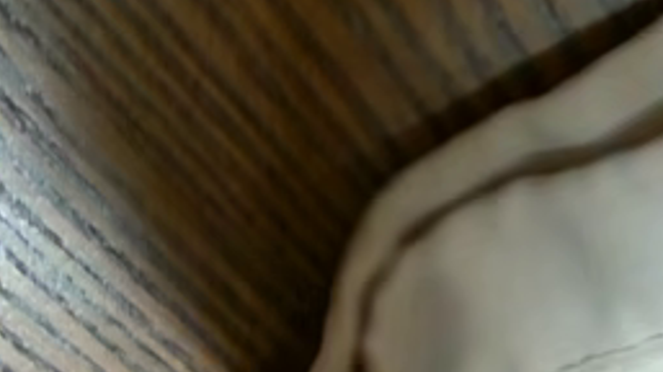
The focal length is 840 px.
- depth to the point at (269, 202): 8.0 cm.
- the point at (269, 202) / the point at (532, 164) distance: 2.5 cm.
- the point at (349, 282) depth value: 8.1 cm.
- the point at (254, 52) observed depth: 7.2 cm.
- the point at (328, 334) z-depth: 8.3 cm.
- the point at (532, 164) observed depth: 7.7 cm.
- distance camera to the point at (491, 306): 8.2 cm.
